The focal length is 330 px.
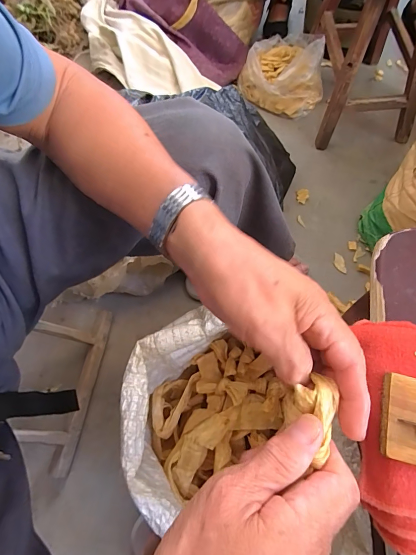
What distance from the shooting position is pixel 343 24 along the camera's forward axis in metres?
0.900

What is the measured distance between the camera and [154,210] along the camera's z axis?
24.5 cm

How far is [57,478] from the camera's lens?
67.6cm

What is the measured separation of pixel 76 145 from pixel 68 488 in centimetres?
64.7

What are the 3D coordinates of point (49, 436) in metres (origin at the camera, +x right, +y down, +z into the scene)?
(-0.286, 0.289, 0.656)

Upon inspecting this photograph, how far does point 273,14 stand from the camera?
1.040 m

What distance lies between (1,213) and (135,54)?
85.6 cm

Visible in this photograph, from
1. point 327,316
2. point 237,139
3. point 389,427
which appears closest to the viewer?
point 327,316

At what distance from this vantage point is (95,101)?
275mm

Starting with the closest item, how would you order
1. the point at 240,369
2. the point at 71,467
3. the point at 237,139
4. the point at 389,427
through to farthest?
the point at 389,427
the point at 237,139
the point at 240,369
the point at 71,467

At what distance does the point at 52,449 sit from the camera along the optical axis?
71.0cm

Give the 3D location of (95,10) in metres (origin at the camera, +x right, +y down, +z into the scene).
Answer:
(-0.373, -0.903, 1.093)

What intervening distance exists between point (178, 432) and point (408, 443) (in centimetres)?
35.2

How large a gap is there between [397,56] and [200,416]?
124.0 centimetres

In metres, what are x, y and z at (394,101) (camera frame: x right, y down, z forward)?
(0.482, -0.455, 0.774)

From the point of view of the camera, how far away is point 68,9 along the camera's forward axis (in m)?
1.180

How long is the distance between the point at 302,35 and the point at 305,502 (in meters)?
1.180

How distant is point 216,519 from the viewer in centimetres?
16.7

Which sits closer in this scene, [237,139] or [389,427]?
[389,427]

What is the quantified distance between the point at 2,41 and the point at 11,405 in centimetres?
35.2

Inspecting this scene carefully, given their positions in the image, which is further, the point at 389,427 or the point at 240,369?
the point at 240,369

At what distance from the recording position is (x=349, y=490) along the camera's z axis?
0.577 ft

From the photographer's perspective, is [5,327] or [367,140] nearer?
[5,327]
